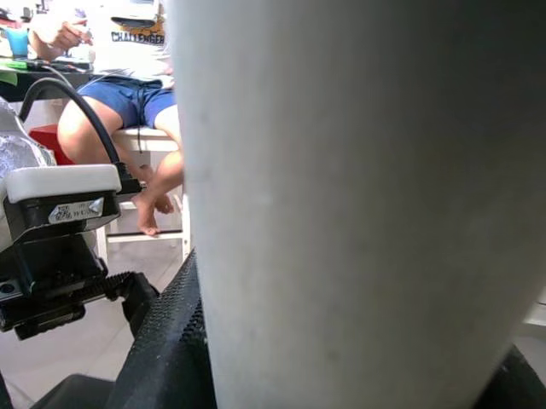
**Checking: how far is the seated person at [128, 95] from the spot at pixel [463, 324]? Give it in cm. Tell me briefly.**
Roughly 111.6 cm.

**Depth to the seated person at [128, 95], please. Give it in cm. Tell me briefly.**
The seated person at [128, 95] sits about 101.3 cm away.

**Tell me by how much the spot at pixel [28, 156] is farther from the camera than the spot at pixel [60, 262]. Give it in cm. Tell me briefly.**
Roughly 4.5 cm.

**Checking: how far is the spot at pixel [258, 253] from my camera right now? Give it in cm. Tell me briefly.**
It's 5.2 cm away.

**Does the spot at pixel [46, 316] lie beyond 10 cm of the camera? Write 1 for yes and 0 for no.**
1

